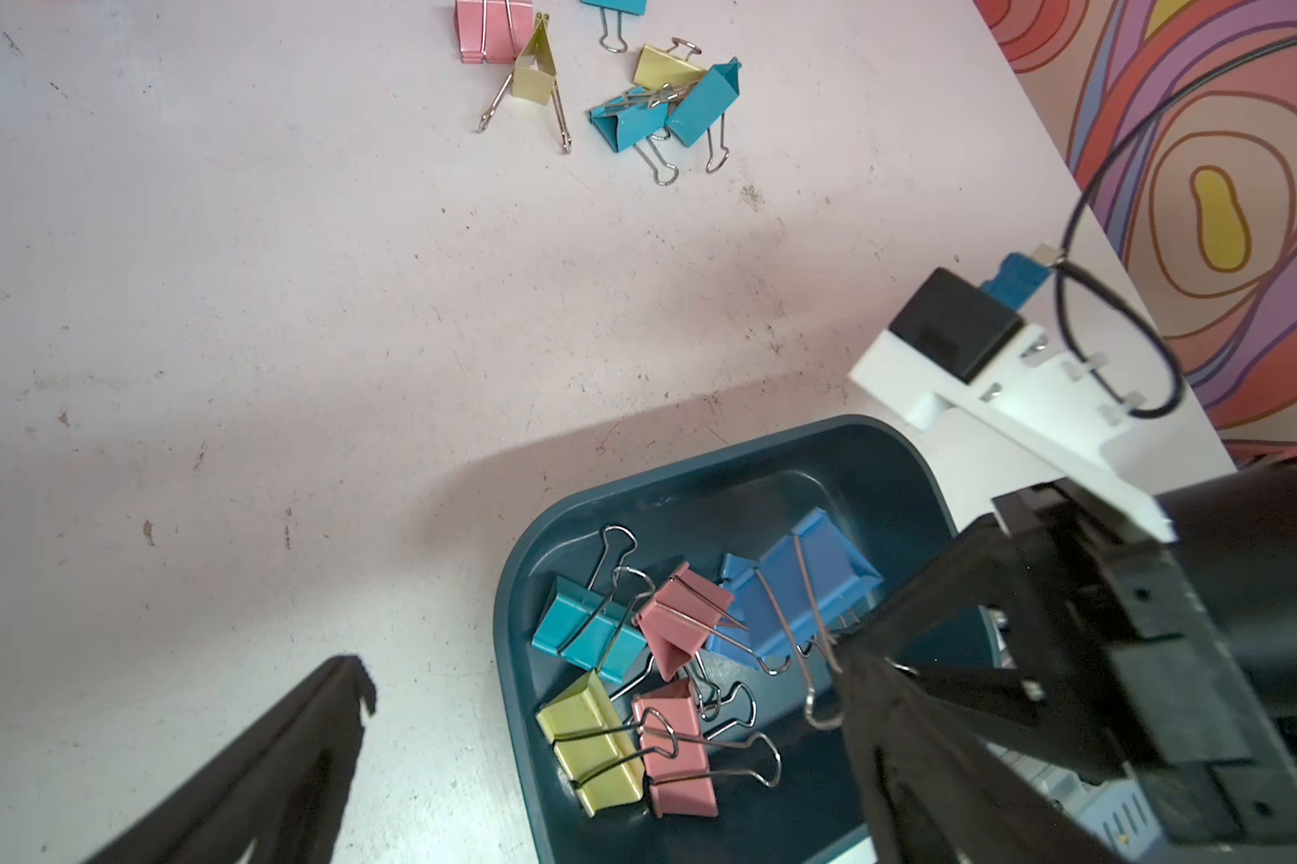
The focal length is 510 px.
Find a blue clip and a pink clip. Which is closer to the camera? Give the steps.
Blue clip: pixel (843, 576), depth ≈ 21.6 cm
Pink clip: pixel (503, 49), depth ≈ 35.1 cm
Compare the depths: 21.6 < 35.1
Answer: blue clip
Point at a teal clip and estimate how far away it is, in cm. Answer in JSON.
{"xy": [712, 97], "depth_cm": 34.3}
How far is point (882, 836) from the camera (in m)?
0.083
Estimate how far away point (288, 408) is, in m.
0.260
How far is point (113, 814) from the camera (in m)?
0.204
